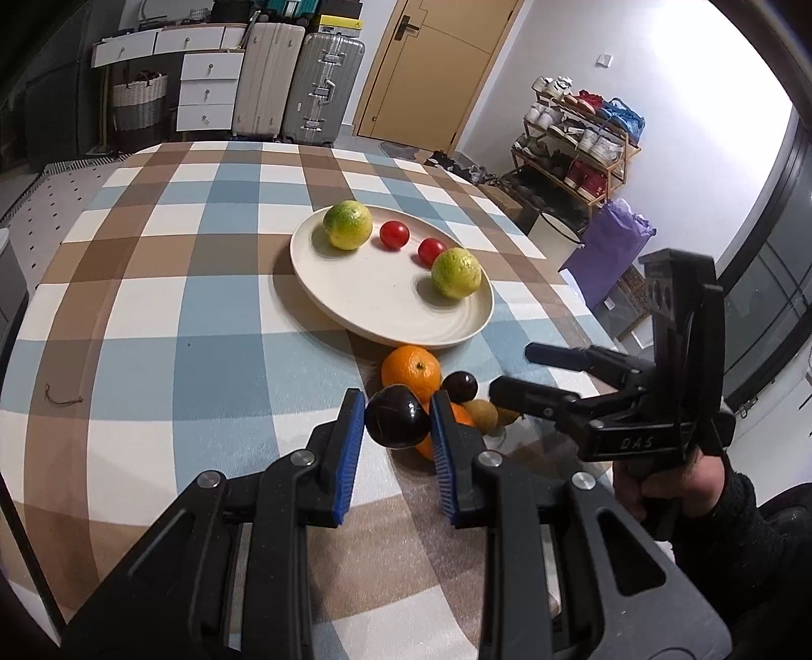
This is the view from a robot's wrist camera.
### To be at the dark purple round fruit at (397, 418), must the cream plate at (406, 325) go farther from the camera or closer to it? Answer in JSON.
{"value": "closer"}

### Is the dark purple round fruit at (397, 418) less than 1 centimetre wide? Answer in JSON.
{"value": false}

